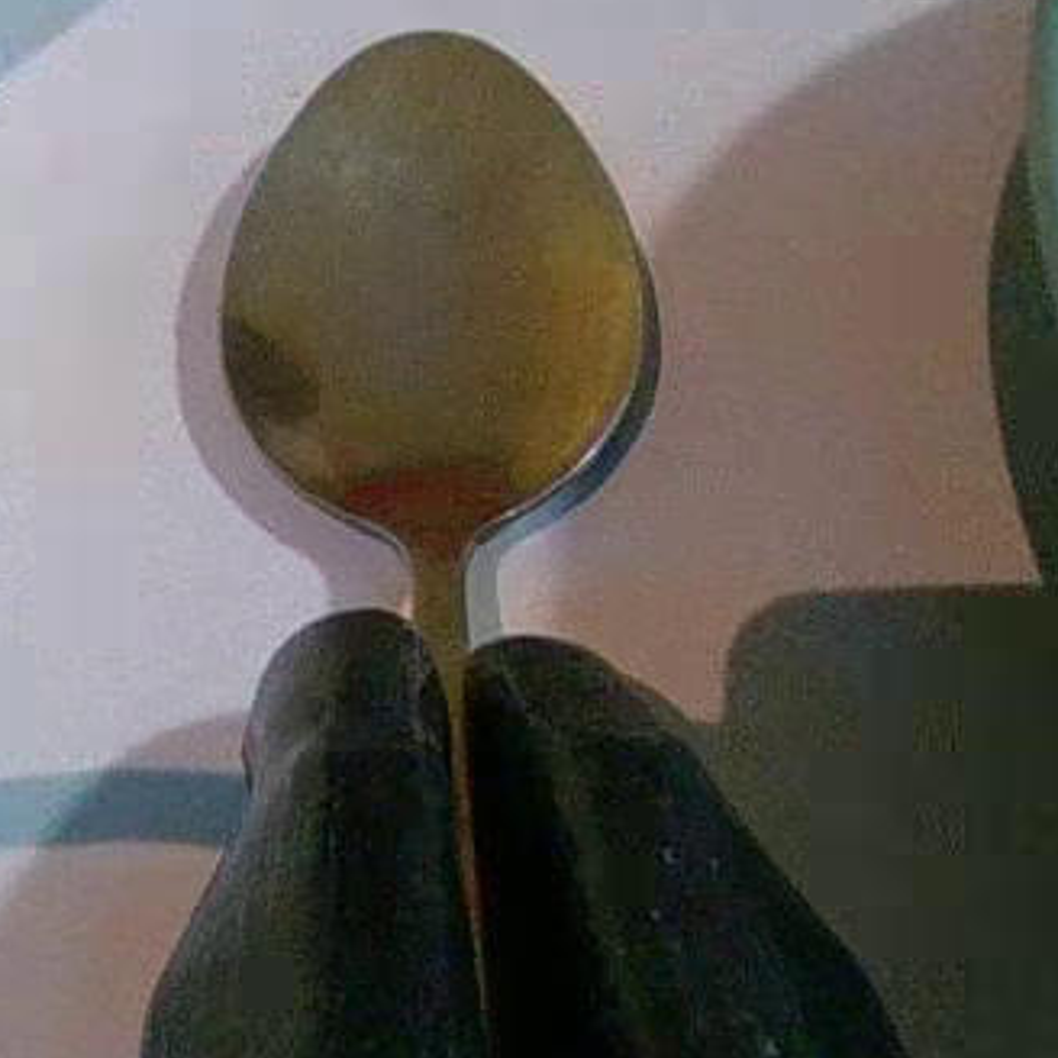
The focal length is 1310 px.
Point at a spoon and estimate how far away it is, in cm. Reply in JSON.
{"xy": [433, 282], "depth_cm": 12.3}
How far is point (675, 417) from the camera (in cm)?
12.0
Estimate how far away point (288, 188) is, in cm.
13.2
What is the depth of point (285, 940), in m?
0.063
